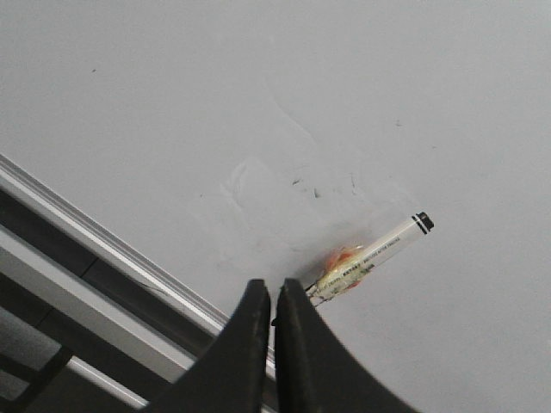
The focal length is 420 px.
* **fingertips to the taped marker pen along approach axis:** 159mm.
* **L/R of the taped marker pen w.r.t. gripper:** Right.
